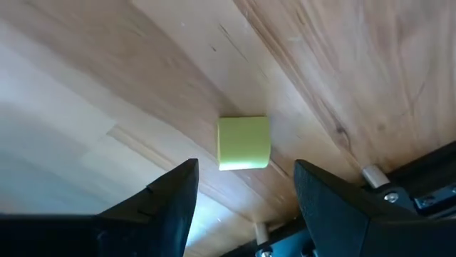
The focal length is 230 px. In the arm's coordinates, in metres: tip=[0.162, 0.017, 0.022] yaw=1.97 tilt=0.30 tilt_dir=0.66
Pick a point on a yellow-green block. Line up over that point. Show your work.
Yellow-green block: pixel (244, 139)
Going straight down, the gripper lands at: (243, 133)
Error right in the image ≈ 0.001 m
Error up in the image ≈ -0.004 m
Image right, in the arm's axes = (cos(yaw), sin(yaw)) = (cos(1.97), sin(1.97)) = (-0.389, 0.921)
Image up, in the arm's axes = (-sin(yaw), cos(yaw)) = (-0.921, -0.389)
Move = error right × image right + error up × image up = 0.001 × (-0.389, 0.921) + (-0.004) × (-0.921, -0.389) = (0.003, 0.002) m
Goal = tip + move = (0.162, 0.017) + (0.003, 0.002) = (0.165, 0.019) m
Distance to move = √(0.003² + 0.002²) = 0.004 m
Lined up before the move (within 0.02 m)? 0.004 < 0.02, so yes
